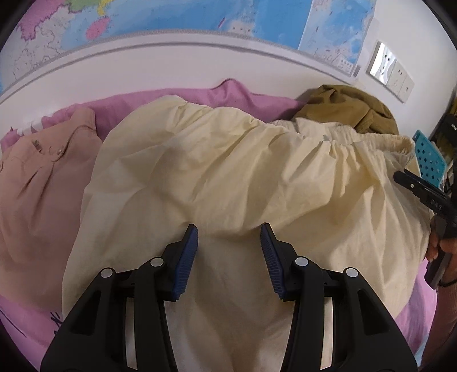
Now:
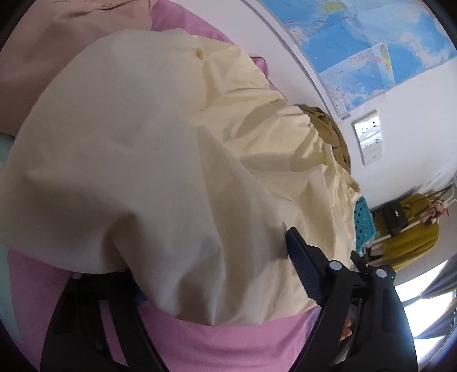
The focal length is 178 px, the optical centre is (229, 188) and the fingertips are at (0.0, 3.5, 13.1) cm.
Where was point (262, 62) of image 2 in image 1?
[233, 84]
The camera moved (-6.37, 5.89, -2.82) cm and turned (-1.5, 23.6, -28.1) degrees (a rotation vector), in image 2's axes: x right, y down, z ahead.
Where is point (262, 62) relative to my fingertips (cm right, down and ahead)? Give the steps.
Same point in image 1: (233, 84)
Lens distortion: large, but it mostly cancels out here
Corrected for the turn = (233, 84) rotated by (1.5, -23.6, 28.1) degrees = (213, 73)
Parallax in x = 213 - 262 = -49 px
Pixels from centre = 213 - 229 = -16 px
Depth = (focal length * move right - pixels from centre * move ahead) / parallax = (178 * (-6.37) - (-16) * (-2.82)) / (-49) = (-1133.86 - 45.12) / (-49) = -1178.98 / (-49) = 24.1 cm
Right of the camera ≈ 5.6 cm
Down from the camera ≈ -21.2 cm
From the fingertips = (right, down, depth) - fingertips = (5.6, -21.2, 24.1) - (0.0, 3.5, 13.1) = (5.6, -24.7, 11.0) cm
Between the fingers? no
